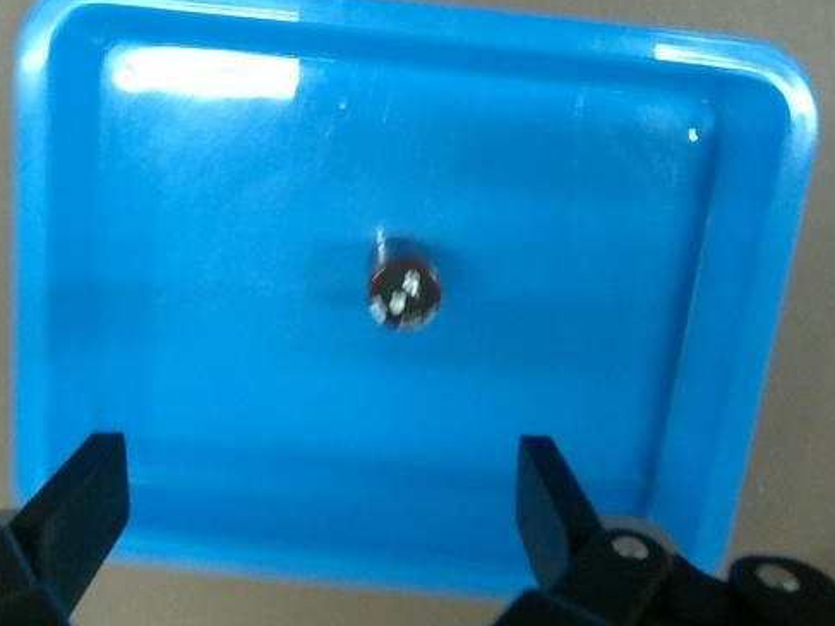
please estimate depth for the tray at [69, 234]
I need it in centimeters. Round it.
30 centimeters
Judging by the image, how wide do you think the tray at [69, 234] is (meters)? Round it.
0.33 meters
